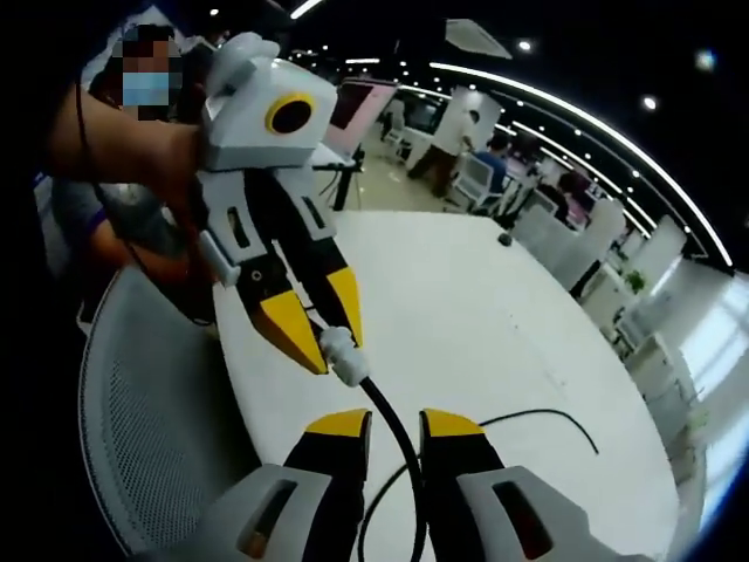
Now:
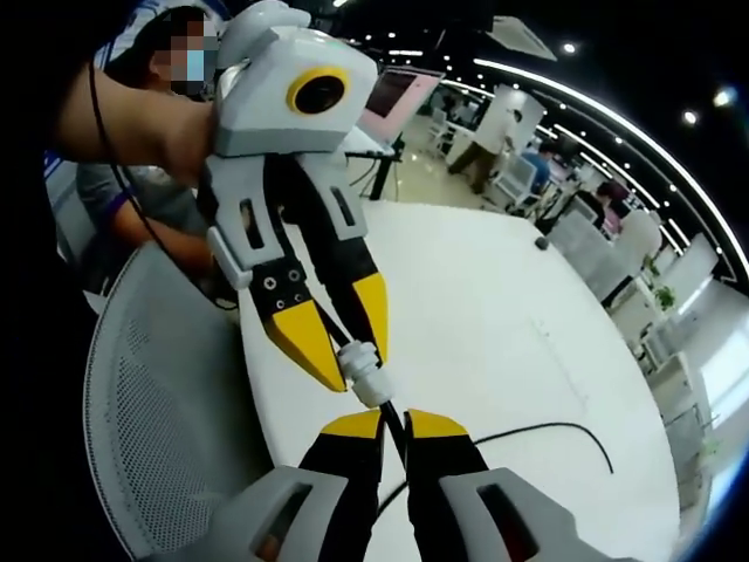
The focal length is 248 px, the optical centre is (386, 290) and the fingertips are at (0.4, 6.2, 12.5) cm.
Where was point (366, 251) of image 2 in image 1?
[336, 249]
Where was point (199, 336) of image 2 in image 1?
[179, 351]
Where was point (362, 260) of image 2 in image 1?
[333, 257]
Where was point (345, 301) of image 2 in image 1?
[320, 294]
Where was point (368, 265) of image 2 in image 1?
[338, 261]
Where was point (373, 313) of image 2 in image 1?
[347, 301]
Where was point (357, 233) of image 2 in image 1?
[327, 234]
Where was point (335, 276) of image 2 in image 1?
[310, 272]
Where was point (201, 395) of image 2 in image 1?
[185, 406]
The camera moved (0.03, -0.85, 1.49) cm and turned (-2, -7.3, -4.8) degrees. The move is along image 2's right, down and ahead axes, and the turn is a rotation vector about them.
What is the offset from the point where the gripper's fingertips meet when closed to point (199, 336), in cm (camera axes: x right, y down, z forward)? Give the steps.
Same point in image 1: (179, 351)
Lens distortion: too large to triangulate
Depth ≈ 24.2 cm
Right of the camera ≈ -23.4 cm
Down from the camera ≈ 5.8 cm
From the fingertips = (right, down, depth) − fingertips = (-23.4, 5.8, 24.2) − (0.4, 6.2, 12.5) = (-23.8, -0.4, 11.7) cm
Between the fingers? no
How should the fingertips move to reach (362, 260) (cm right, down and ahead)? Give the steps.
Same point in image 1: (333, 257)
Lens distortion: too large to triangulate
Depth ≈ 13.4 cm
Right of the camera = (x − centre x) × depth / focal length = (362 − 386) × 13.4 / 248 = -1.3 cm
Down from the camera = (y − centre y) × depth / focal length = (260 − 290) × 13.4 / 248 = -1.6 cm
From the fingertips = (right, down, depth) − fingertips = (-1.3, -1.6, 13.4) − (0.4, 6.2, 12.5) = (-1.7, -7.8, 0.9) cm
Between the fingers? no
